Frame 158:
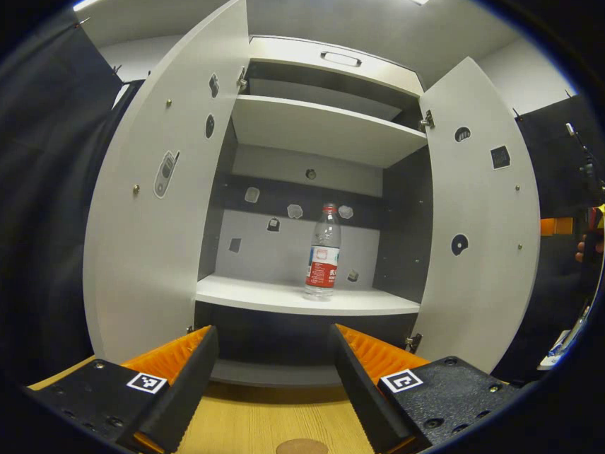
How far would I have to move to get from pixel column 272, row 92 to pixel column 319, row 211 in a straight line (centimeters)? Roughly 44.0 cm.
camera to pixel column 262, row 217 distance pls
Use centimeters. Roughly 63.6 cm.
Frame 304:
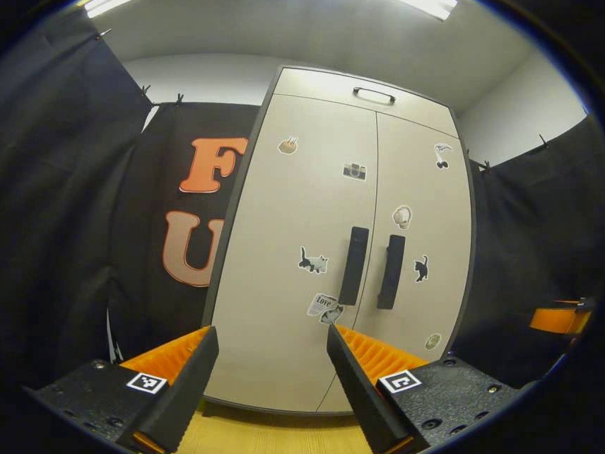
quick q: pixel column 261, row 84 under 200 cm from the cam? Yes.
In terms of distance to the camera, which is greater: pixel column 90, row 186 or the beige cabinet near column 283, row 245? Pixel column 90, row 186.
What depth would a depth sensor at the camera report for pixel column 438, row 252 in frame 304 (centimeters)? Roughly 40.3 cm.
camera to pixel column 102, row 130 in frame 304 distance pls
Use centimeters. Roughly 54.8 cm.
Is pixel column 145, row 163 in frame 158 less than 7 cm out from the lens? No.
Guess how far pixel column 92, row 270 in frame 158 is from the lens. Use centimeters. Roughly 9.8 cm.
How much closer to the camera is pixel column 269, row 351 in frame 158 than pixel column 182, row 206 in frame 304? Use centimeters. 35.2 cm.
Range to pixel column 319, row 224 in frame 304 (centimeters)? Roughly 39.5 cm.
